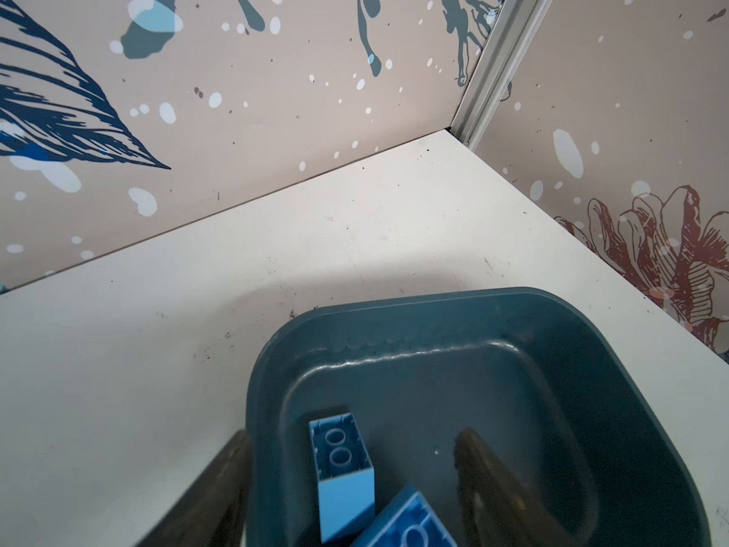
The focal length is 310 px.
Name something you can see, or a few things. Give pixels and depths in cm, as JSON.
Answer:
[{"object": "light blue brick", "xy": [343, 473], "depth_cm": 17.2}]

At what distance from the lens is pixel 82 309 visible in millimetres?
227

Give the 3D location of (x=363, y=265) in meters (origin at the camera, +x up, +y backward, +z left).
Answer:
(0.008, -0.300, 0.001)

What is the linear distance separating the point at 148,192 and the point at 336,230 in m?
0.17

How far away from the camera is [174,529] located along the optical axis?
60 millimetres

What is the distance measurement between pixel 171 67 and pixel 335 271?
19.4cm

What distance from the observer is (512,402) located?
25.5cm

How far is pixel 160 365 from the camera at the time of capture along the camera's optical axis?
21.8 cm

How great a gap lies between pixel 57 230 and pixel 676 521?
17.76 inches

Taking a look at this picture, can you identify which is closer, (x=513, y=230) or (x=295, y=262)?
(x=295, y=262)

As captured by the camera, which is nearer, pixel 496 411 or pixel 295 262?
pixel 496 411

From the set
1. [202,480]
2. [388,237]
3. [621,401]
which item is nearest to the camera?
[202,480]

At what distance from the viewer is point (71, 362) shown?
0.680 ft

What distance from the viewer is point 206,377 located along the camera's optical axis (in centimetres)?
22.0

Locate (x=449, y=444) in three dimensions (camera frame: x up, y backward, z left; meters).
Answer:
(-0.115, -0.228, -0.061)

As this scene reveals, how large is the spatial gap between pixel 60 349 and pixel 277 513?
18.6 centimetres

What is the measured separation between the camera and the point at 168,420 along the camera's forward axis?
0.662 feet

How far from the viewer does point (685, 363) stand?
12.50 inches
